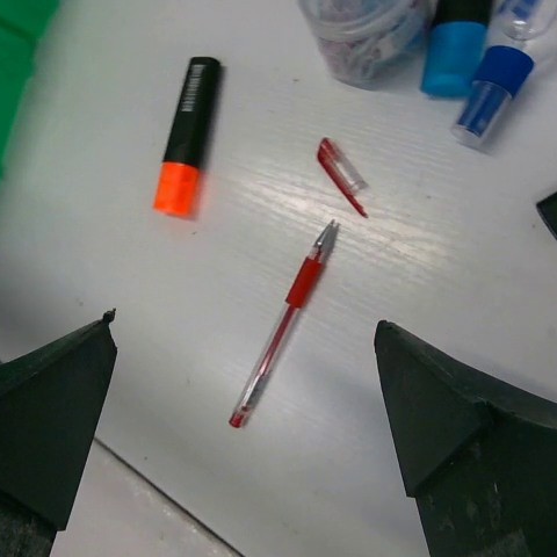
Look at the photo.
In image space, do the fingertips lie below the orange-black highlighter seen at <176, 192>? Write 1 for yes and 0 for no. 1.
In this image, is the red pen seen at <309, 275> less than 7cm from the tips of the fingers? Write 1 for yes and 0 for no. 0
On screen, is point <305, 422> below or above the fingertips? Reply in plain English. In the camera image, point <305, 422> is below the fingertips.
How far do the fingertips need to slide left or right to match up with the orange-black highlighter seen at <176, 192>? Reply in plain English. Relative to the jaws, the side-to-side position of the orange-black highlighter seen at <176, 192> is 4.9cm left.
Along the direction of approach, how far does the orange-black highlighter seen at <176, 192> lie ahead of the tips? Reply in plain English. Measured along the approach axis, the fingertips are short of the orange-black highlighter seen at <176, 192> by 14.9cm.
